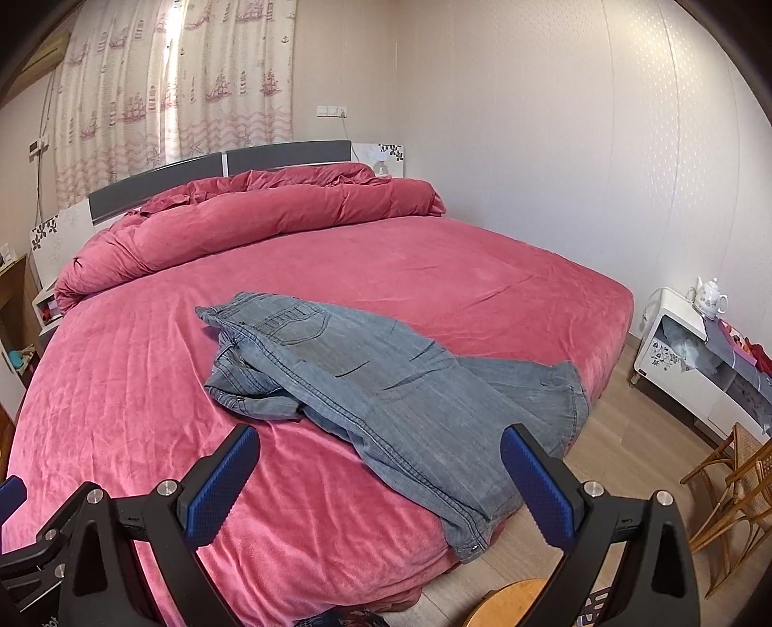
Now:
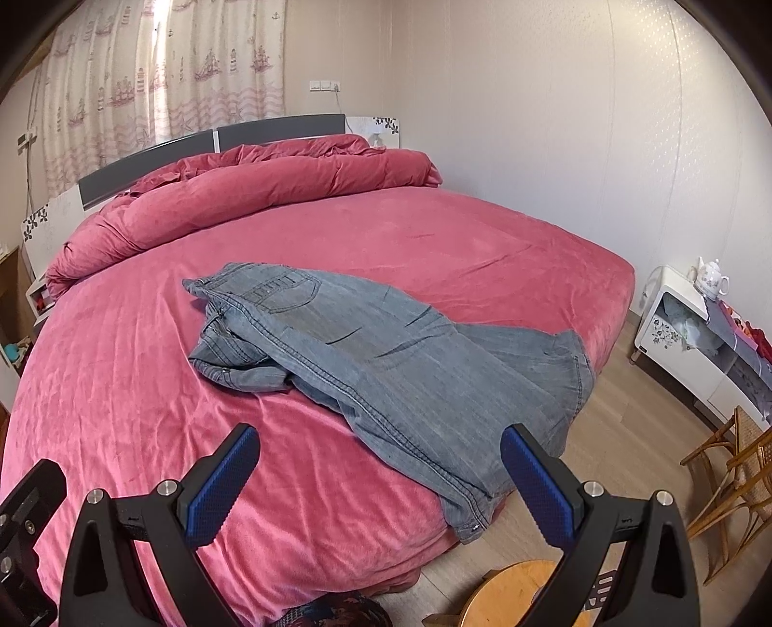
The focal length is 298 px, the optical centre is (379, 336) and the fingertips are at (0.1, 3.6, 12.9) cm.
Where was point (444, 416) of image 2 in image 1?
[446, 445]
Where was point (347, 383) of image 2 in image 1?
[357, 415]
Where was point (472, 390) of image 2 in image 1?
[472, 420]
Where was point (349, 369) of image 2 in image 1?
[359, 401]
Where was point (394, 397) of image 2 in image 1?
[400, 427]
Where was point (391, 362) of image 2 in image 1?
[397, 394]
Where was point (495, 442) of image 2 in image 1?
[494, 467]
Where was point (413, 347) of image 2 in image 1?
[418, 380]
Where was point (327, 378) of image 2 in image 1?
[338, 410]
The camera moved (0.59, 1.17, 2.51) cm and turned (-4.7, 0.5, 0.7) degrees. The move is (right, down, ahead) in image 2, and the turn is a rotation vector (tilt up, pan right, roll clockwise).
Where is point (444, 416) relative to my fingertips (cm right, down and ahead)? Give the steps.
Match in image 1: (446, 445)
Lens distortion: small
Without the rotation = (446, 445) rotated by (4.7, -0.5, -0.7) degrees = (443, 417)
Disparity in x = 443 - 444 = -1 px, too small to triangulate
Estimated depth ≈ 29.9 cm
Right of the camera ≈ 6.8 cm
Down from the camera ≈ 8.5 cm
From the fingertips = (right, down, depth) - fingertips = (6.8, 8.5, 29.9) - (0.1, 3.6, 12.9) = (6.7, 4.9, 17.0) cm
Between the fingers? no
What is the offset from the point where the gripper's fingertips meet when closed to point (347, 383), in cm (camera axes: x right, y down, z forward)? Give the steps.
Match in image 1: (357, 415)
Lens distortion: small
Without the rotation = (357, 415) rotated by (4.7, -0.5, -0.7) degrees = (356, 390)
Disparity in x = 356 - 347 = 9 px, too small to triangulate
Estimated depth ≈ 29.7 cm
Right of the camera = (x - centre x) · depth / focal length = (347 - 379) · 29.7 / 298 = -3.2 cm
Down from the camera = (y - centre y) · depth / focal length = (383 - 336) · 29.7 / 298 = 4.7 cm
From the fingertips = (right, down, depth) - fingertips = (-3.2, 4.7, 29.7) - (0.1, 3.6, 12.9) = (-3.3, 1.1, 16.8) cm
Between the fingers? no
